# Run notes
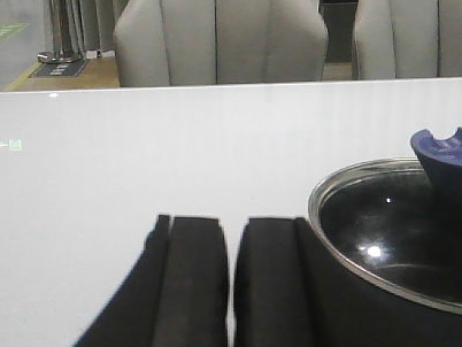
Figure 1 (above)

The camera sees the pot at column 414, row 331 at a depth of 76 mm.
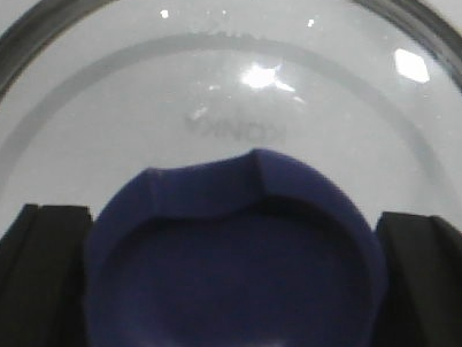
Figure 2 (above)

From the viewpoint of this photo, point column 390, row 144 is 190 mm away.
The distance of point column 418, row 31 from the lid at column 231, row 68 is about 60 mm.
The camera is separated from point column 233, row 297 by 99 mm.
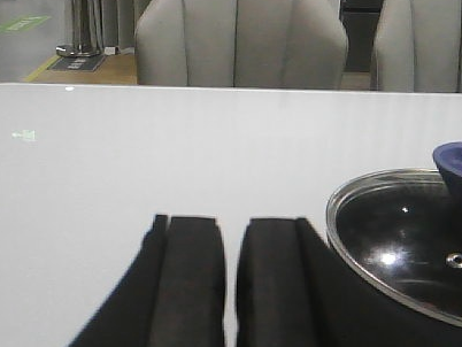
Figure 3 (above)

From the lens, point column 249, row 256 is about 98 mm away.
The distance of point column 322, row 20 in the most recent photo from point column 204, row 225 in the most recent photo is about 1162 mm.
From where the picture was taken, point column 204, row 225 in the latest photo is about 104 mm away.
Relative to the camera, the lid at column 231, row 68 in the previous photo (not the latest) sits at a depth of 187 mm.
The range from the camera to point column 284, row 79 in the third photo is 1265 mm.
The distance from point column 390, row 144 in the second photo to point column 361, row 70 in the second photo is 27 mm.
